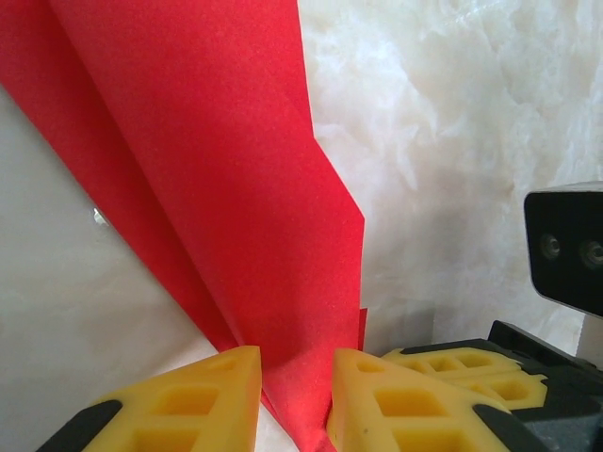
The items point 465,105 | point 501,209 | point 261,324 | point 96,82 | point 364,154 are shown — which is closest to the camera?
point 96,82

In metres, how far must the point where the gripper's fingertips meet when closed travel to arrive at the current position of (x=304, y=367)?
0.016

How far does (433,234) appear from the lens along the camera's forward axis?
16.0 centimetres

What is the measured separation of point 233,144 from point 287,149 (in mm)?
16

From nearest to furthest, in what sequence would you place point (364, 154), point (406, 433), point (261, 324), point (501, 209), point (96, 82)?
1. point (406, 433)
2. point (96, 82)
3. point (261, 324)
4. point (364, 154)
5. point (501, 209)

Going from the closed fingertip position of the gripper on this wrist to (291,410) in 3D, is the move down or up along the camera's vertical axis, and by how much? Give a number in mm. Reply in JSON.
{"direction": "down", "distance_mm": 18}

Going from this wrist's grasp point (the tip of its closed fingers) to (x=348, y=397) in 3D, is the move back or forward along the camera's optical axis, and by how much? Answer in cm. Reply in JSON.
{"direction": "back", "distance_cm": 2.4}

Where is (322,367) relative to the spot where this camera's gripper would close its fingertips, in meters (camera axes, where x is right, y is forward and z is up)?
(0.007, 0.018, -0.007)

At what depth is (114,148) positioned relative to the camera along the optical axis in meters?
0.082

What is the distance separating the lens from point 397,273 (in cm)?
14.8

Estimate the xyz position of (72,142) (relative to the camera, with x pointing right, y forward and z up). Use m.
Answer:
(-0.047, 0.078, 0.018)

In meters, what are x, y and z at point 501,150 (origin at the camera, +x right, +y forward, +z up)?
(0.105, 0.187, 0.040)

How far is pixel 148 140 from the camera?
8.5cm

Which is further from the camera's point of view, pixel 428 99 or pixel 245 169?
pixel 428 99

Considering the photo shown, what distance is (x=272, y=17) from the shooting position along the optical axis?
10.0 centimetres

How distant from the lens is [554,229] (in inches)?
4.63

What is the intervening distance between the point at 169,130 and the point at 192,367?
0.174 ft

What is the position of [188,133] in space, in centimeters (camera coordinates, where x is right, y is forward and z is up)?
(-2.5, 8.8, 2.3)

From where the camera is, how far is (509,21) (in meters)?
0.179

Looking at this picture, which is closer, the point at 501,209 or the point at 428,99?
the point at 428,99

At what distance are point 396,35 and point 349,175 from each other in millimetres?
56

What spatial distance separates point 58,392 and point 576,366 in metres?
0.140

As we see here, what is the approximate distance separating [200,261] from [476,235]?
0.467ft

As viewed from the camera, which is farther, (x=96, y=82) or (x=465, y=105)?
(x=465, y=105)

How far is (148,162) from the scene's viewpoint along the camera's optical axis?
0.086m

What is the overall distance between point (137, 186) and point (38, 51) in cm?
3.2

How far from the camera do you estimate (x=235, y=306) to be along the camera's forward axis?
0.324ft
